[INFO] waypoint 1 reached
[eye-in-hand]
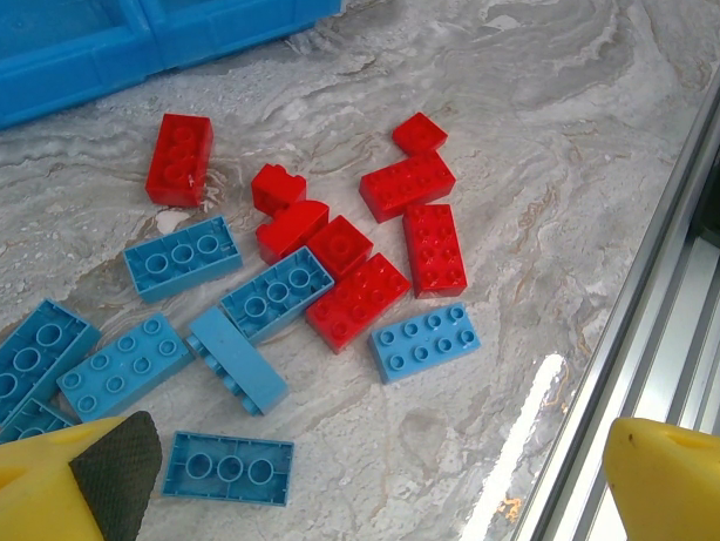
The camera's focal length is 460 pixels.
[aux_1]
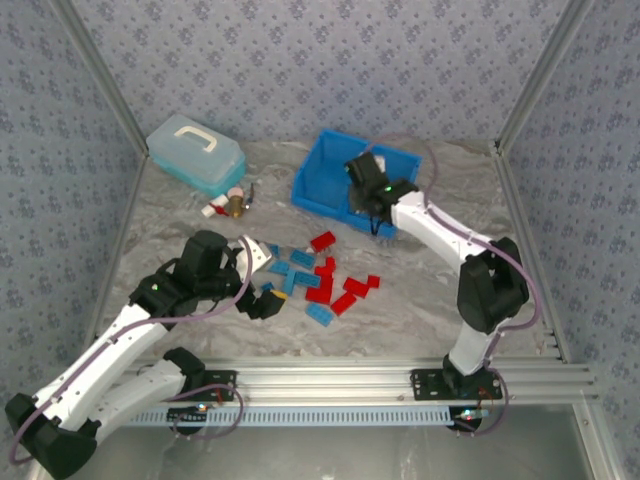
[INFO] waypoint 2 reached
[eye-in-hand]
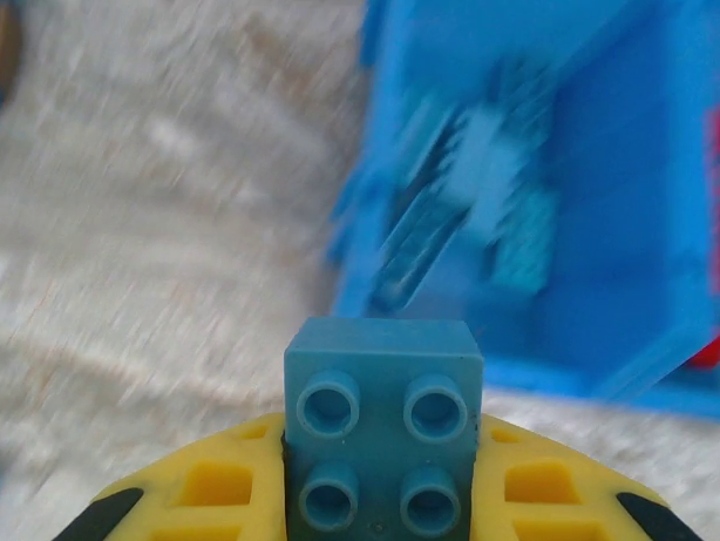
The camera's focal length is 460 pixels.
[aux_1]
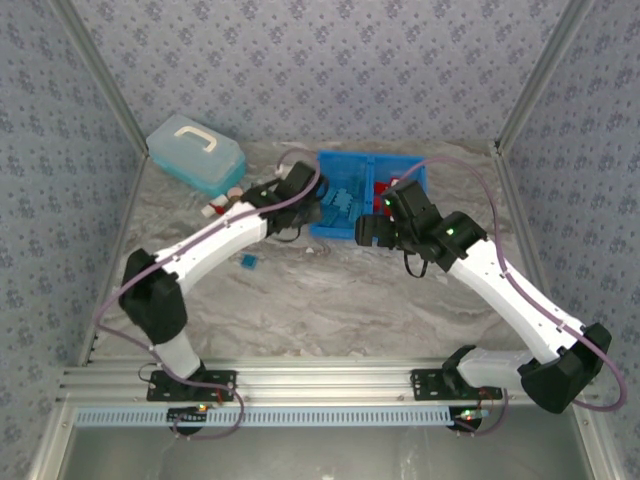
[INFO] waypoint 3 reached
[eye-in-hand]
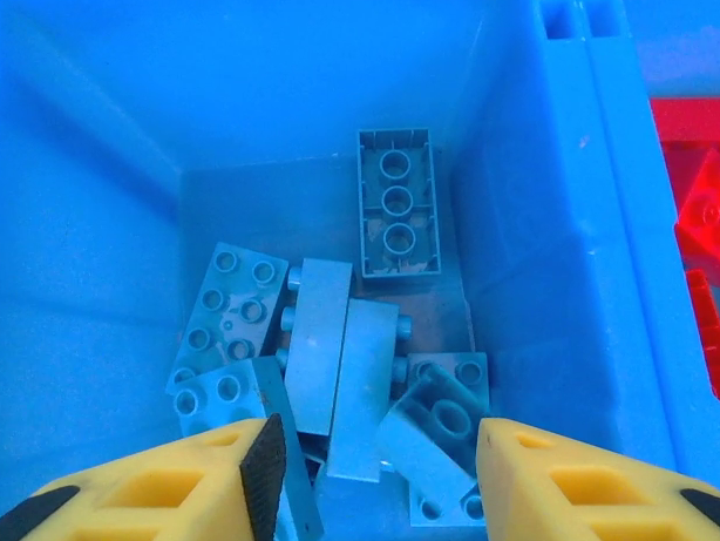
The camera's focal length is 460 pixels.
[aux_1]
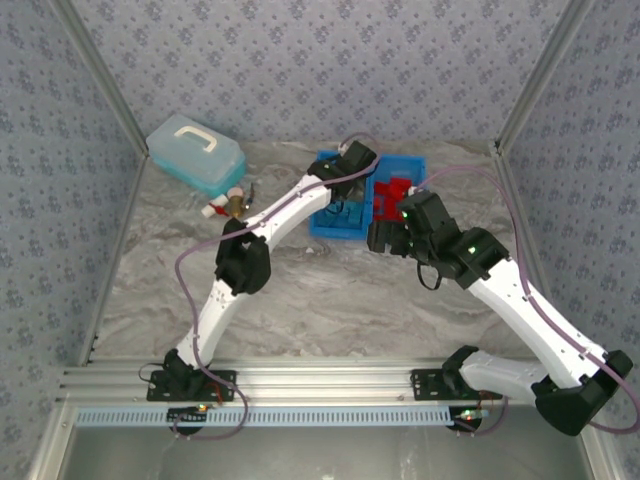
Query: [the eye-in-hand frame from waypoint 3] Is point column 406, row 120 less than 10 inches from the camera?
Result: yes
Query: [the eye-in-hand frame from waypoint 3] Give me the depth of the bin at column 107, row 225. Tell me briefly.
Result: Around 6.4 inches.
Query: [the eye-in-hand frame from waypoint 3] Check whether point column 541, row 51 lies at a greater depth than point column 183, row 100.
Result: no
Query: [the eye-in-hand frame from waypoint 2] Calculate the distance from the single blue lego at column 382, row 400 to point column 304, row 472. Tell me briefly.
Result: Close to 0.6 inches.
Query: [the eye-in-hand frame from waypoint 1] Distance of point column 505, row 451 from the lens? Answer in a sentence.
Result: I'd say 11.1 inches.
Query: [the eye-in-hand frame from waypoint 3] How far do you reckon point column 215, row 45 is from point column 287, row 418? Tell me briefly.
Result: roughly 4.9 inches
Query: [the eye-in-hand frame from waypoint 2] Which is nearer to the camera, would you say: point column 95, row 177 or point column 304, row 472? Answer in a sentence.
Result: Point column 304, row 472 is nearer the lens.
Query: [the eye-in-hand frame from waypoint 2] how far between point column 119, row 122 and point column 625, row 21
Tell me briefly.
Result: Roughly 11.6 inches.
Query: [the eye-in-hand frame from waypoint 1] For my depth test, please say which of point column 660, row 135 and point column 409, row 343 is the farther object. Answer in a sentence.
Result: The farther one is point column 660, row 135.
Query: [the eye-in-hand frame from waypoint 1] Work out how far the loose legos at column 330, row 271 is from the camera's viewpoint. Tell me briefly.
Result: 11.6 inches from the camera.
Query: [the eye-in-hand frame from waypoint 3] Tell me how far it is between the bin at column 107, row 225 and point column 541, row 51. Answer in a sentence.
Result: The distance is about 5.8 inches.
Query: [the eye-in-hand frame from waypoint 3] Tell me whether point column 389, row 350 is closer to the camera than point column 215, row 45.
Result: no
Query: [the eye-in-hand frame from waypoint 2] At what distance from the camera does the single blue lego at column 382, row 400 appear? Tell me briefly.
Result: Looks like 2.8 inches.
